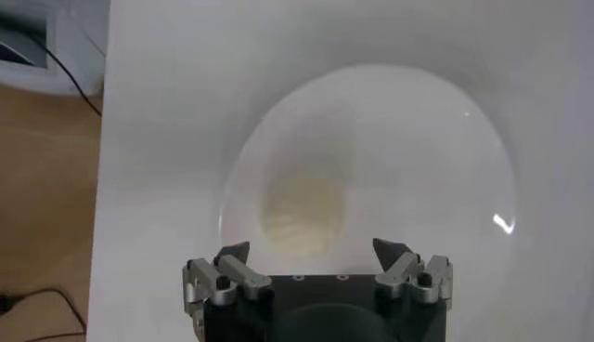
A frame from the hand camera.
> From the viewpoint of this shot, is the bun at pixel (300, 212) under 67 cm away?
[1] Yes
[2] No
1
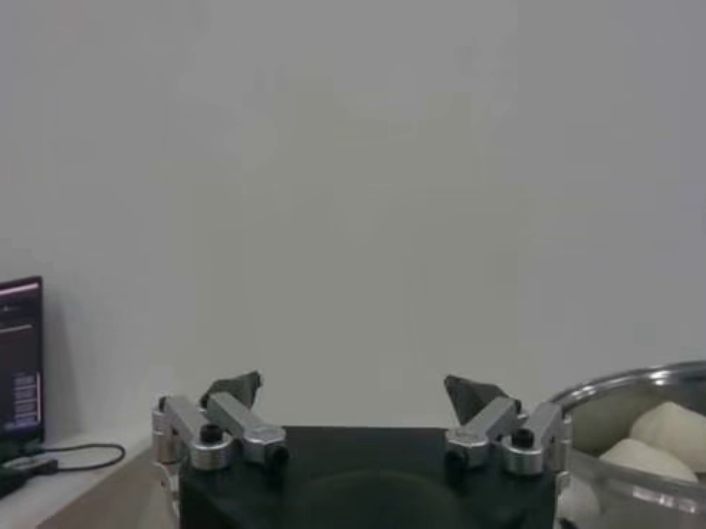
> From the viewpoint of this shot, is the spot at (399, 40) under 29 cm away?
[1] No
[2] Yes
1
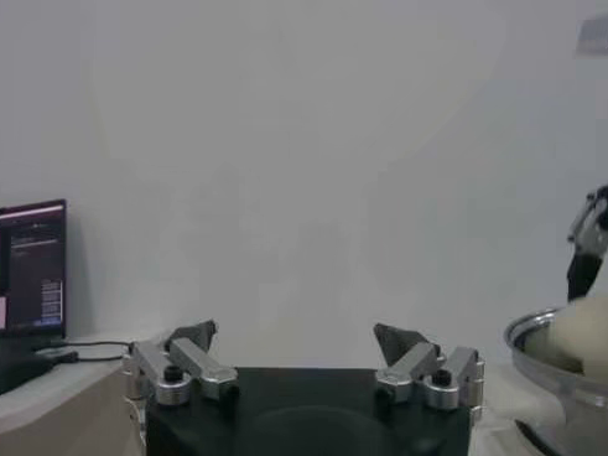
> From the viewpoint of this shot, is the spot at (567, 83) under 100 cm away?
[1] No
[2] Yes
2
